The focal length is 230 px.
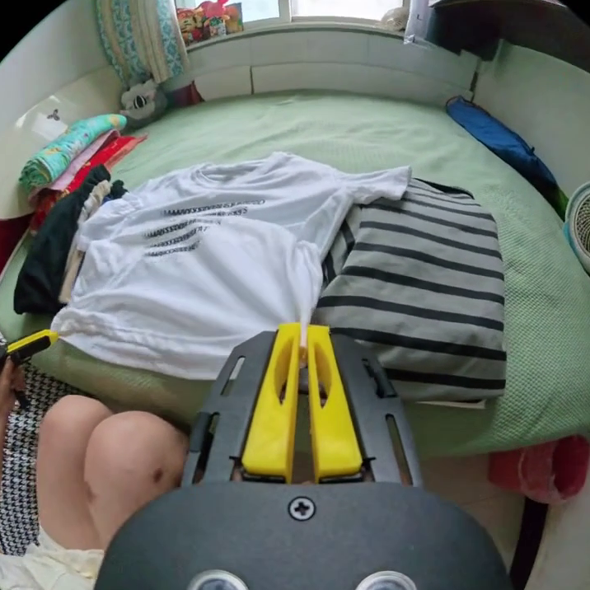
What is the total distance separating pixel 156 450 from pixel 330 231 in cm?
34.3

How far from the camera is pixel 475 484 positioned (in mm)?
444

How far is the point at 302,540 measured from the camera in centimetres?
3.1

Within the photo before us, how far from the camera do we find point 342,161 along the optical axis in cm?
50.8

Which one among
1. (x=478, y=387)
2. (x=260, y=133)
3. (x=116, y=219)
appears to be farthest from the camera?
(x=260, y=133)

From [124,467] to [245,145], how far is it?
0.78 meters

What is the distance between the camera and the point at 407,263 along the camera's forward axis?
0.25 m

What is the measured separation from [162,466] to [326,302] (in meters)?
0.28

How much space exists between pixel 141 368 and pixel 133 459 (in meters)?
0.13

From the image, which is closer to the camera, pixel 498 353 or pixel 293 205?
pixel 498 353

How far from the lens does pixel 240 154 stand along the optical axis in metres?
0.58

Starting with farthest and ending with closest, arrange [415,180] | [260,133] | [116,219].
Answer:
[260,133]
[116,219]
[415,180]

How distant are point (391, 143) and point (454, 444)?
75.0cm

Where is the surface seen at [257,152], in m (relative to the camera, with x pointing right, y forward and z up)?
(-0.106, 0.581, 0.396)

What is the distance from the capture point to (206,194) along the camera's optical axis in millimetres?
471

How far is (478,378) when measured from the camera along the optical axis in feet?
0.65

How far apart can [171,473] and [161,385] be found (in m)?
0.12

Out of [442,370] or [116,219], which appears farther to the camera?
[116,219]

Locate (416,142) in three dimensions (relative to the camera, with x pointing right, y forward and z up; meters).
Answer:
(0.365, 0.591, 0.495)

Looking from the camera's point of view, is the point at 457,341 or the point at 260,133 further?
the point at 260,133

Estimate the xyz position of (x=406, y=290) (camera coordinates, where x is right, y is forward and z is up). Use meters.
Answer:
(0.123, 0.238, 0.008)

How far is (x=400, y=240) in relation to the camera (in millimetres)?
261

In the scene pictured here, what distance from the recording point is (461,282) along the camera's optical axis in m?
0.24
